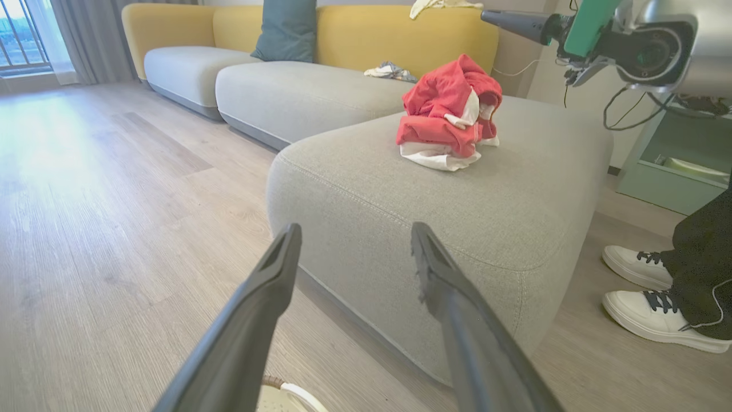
<question>Give me the width of the clothing near (453, 99), please. Report lengths in centimetres. Digits only.</question>
<answer>16</answer>
<question>Depth-wise, the yellow cushion near (369, 35) or the clothing near (453, 99): which comes first?</question>
<answer>clothing</answer>
